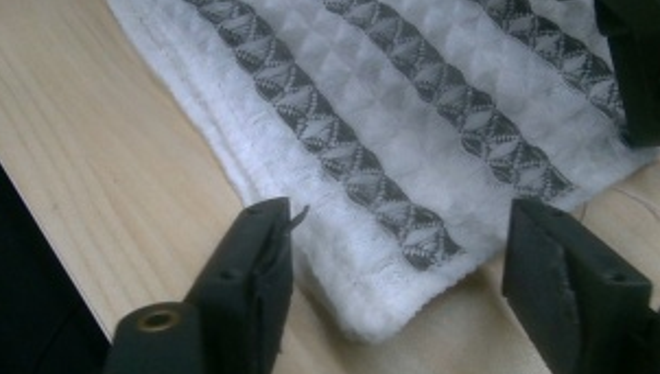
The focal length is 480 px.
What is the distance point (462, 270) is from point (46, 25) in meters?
0.14

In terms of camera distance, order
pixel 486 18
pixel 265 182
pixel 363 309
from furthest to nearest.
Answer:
pixel 486 18
pixel 265 182
pixel 363 309

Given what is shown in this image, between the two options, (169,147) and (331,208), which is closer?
(331,208)

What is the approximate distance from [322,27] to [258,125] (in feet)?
0.13

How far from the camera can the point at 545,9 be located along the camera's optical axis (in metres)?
0.14

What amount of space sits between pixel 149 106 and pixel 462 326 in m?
0.10

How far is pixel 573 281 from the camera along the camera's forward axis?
2.79 inches

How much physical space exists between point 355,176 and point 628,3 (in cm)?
6.6

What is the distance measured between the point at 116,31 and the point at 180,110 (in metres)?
0.04

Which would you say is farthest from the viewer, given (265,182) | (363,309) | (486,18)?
(486,18)

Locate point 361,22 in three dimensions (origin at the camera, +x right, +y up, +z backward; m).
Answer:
(0.010, 0.049, -0.142)

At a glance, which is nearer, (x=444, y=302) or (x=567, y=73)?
(x=444, y=302)

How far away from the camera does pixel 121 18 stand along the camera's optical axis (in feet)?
0.50

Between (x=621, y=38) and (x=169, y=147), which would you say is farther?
(x=169, y=147)

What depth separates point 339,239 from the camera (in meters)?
0.11

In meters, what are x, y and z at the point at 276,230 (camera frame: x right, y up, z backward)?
(-0.009, -0.008, -0.083)

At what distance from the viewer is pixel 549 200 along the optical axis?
0.372 feet

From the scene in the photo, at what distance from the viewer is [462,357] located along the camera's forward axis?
10.4 cm

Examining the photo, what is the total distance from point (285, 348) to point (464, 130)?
2.78 inches

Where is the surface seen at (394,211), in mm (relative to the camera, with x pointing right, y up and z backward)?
(15, -6, -110)

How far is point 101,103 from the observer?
13.9 centimetres

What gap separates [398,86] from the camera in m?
0.13

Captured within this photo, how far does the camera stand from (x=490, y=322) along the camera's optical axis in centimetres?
10.7
